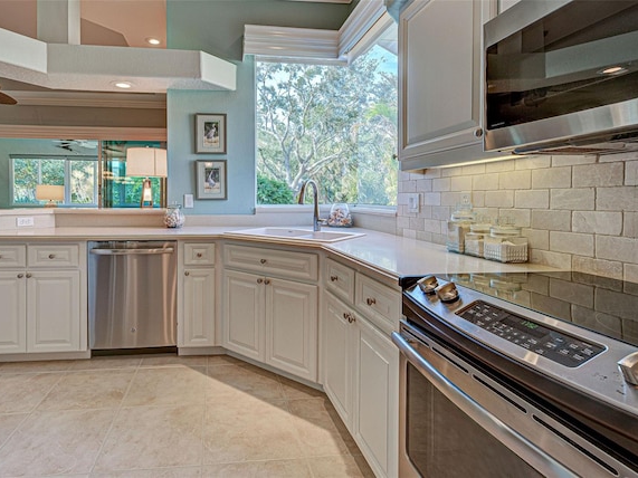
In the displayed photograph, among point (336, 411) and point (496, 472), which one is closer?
point (496, 472)

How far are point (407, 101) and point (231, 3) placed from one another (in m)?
2.26

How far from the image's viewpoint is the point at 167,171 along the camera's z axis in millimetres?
3568

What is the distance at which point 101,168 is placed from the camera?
7.05m

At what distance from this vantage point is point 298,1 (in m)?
3.58

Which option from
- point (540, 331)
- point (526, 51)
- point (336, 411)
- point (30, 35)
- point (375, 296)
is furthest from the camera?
point (30, 35)

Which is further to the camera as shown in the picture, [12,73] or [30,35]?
[30,35]

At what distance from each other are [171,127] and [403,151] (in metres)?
2.21

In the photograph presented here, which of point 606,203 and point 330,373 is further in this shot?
point 330,373

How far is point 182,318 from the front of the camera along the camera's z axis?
3.09 metres

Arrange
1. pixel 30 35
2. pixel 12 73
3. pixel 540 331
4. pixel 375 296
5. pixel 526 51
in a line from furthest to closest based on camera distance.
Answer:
pixel 30 35 > pixel 12 73 > pixel 375 296 > pixel 526 51 > pixel 540 331

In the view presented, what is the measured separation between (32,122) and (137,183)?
166 cm

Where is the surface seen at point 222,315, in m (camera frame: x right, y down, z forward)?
(-0.69, 0.55, 3.07)

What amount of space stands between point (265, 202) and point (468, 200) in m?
2.05

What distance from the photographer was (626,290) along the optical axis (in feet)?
3.65

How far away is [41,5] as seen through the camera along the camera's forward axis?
10.1 ft

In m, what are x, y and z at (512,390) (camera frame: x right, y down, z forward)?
(0.37, 0.29, 0.82)

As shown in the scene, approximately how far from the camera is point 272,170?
3689 millimetres

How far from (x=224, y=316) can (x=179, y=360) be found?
1.50ft

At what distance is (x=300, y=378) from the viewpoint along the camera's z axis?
8.64 ft

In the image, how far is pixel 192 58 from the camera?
3.18 meters

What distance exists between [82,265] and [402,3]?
2.59 metres

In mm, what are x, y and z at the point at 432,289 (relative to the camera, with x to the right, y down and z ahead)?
(319, 142, 1215)
